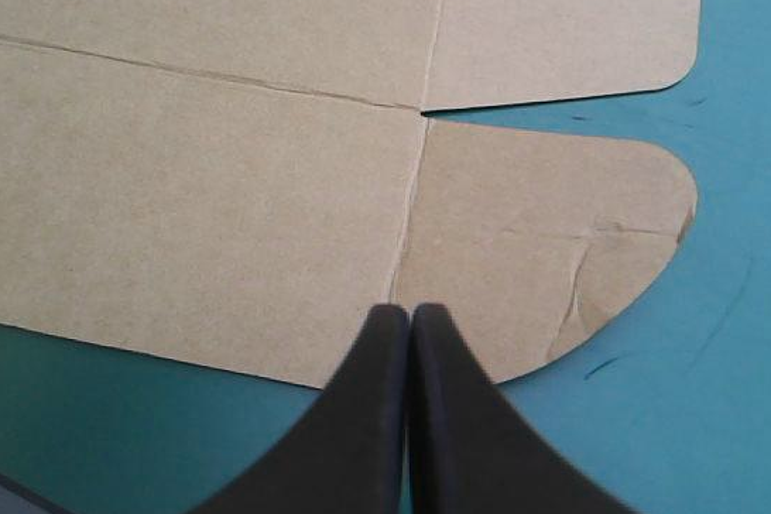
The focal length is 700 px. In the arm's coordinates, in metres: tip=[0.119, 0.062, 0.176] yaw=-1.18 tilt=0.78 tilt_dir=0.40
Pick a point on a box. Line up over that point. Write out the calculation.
Box: pixel (235, 189)
Where the gripper would land: (403, 407)
Offset right in the image ≈ -0.059 m
Offset up in the image ≈ 0.070 m
Image right, in the arm's axes = (cos(yaw), sin(yaw)) = (cos(-1.18), sin(-1.18)) = (0.381, -0.925)
Image up, in the arm's axes = (-sin(yaw), cos(yaw)) = (0.925, 0.381)
Move = offset right × image right + offset up × image up = -0.059 × (0.381, -0.925) + 0.070 × (0.925, 0.381) = (0.042, 0.081) m
Goal = tip + move = (0.119, 0.062) + (0.042, 0.081) = (0.161, 0.143) m
Length of the move = √(0.042² + 0.081²) = 0.091 m
Already lined up (within 0.02 m)? 0.091 ≥ 0.02, so no
